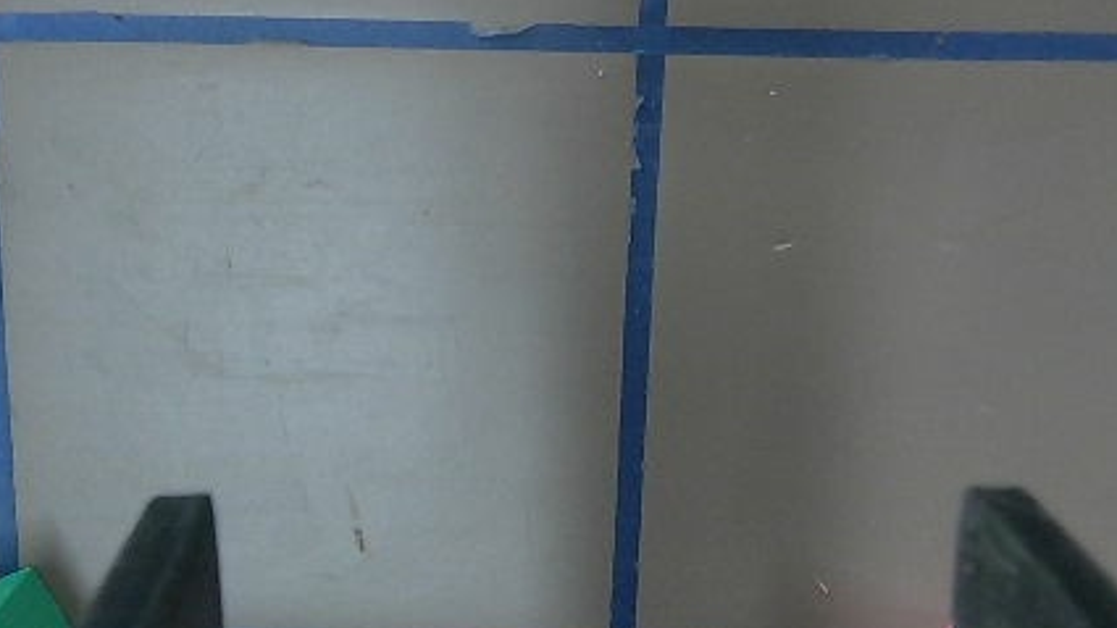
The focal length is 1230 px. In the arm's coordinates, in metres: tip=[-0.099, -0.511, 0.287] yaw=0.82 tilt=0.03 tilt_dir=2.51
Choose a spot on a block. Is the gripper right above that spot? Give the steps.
Block: pixel (11, 608)
Spot straight below the gripper: (550, 191)
Gap right in the image ~ -0.201 m
Gap up in the image ~ -0.151 m
Image right, in the arm's axes = (cos(yaw), sin(yaw)) = (cos(0.82), sin(0.82)) = (0.682, 0.731)
Image up, in the arm's axes = (-sin(yaw), cos(yaw)) = (-0.731, 0.682)
Move = gap right * image right + gap up * image up = -0.201 * (0.682, 0.731) + (-0.151) * (-0.731, 0.682) = (-0.027, -0.250) m
Target = tip + move = (-0.099, -0.511) + (-0.027, -0.250) = (-0.126, -0.761) m
Length of the move = sqrt((-0.027)**2 + (-0.250)**2) = 0.251 m
Lined up (within 0.02 m)? 0.251 >= 0.02, so no
